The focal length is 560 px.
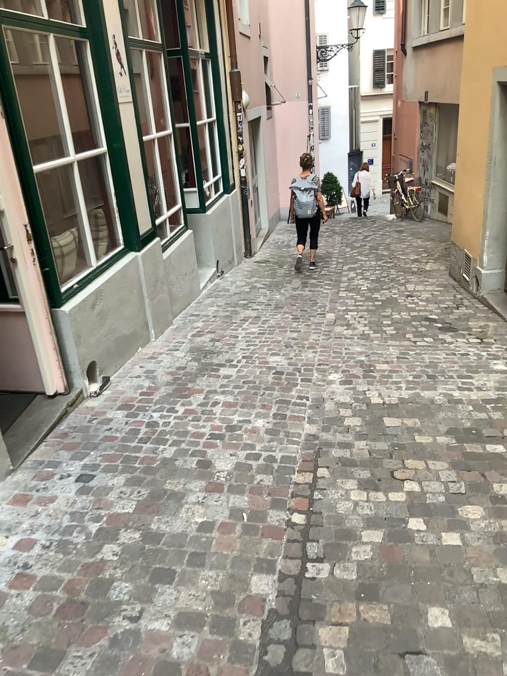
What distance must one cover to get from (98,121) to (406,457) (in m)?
3.15

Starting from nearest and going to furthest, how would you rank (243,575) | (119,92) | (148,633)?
(148,633) < (243,575) < (119,92)

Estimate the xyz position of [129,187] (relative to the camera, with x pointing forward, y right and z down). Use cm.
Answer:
(452, -99, -115)

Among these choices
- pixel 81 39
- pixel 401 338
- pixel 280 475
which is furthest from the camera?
pixel 401 338

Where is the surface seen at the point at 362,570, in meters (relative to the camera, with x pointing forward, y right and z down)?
(2.10, 0.41, 0.90)

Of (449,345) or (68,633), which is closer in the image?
(68,633)

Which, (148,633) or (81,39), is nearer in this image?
(148,633)

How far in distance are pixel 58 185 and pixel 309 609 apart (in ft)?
11.8

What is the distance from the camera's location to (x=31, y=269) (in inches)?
127

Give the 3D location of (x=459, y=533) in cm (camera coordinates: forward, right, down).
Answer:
(227, 84, 82)

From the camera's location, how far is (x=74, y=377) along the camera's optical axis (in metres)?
3.55

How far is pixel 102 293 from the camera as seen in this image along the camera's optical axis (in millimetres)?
3828

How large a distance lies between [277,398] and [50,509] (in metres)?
1.60

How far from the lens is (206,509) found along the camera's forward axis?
8.20 feet

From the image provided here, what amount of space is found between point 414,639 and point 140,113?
4.14 meters

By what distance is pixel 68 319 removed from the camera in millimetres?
3473

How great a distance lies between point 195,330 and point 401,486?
2757 millimetres

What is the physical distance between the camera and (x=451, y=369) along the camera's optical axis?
4008 millimetres

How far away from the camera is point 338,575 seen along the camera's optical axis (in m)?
2.08

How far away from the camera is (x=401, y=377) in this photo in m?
3.90

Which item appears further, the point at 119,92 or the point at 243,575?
the point at 119,92

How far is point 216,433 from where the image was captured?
3207 millimetres

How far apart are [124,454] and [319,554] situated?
1.24 m
